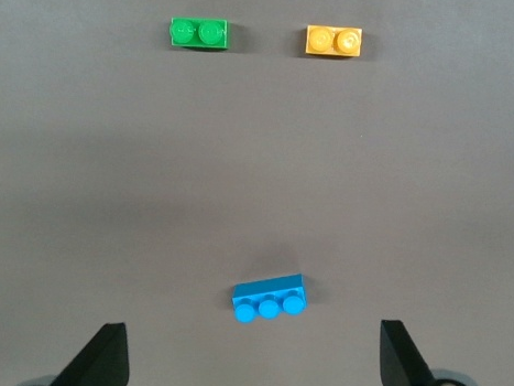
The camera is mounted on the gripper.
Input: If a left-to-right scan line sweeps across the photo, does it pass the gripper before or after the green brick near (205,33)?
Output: after
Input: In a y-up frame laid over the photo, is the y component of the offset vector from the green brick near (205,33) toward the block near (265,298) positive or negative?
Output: negative
